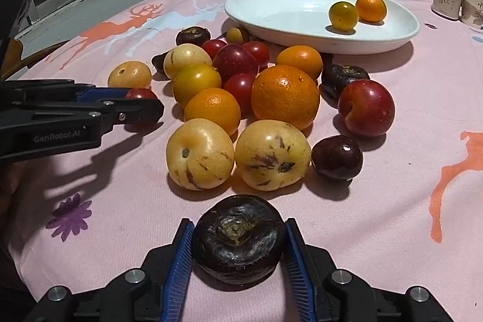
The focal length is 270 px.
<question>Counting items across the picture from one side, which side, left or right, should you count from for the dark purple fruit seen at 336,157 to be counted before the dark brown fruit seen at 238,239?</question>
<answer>right</answer>
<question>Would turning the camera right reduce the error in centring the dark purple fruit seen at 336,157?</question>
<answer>yes</answer>
